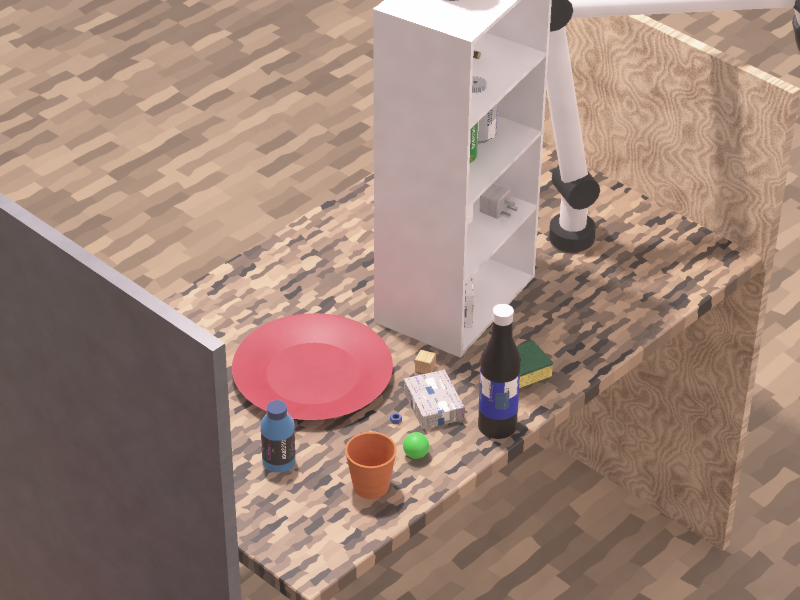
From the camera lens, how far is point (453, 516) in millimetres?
4012

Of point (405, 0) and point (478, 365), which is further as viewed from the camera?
point (478, 365)

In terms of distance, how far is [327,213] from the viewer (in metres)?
3.586

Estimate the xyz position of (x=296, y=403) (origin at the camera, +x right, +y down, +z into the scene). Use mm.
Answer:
(-160, 160, 3204)

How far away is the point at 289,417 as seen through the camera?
305.7 cm

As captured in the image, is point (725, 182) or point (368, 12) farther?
point (368, 12)

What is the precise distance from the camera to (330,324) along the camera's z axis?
333.3cm

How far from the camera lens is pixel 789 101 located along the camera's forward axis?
10.790ft

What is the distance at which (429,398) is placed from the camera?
3.181 meters

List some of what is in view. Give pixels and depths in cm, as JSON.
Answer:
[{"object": "plug", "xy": [496, 202], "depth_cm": 330.0}, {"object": "plate", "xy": [313, 365], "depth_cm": 327.4}]

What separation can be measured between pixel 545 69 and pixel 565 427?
43.93 inches

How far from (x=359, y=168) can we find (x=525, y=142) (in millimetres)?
1682

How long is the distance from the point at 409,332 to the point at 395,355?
0.052 metres

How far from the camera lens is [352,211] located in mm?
3590

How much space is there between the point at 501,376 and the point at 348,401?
26.8cm

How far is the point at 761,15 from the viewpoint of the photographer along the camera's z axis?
542.5 cm

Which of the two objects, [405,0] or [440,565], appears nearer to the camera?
[405,0]

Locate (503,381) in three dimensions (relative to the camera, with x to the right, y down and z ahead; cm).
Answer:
(15.4, 12.1, 307.8)
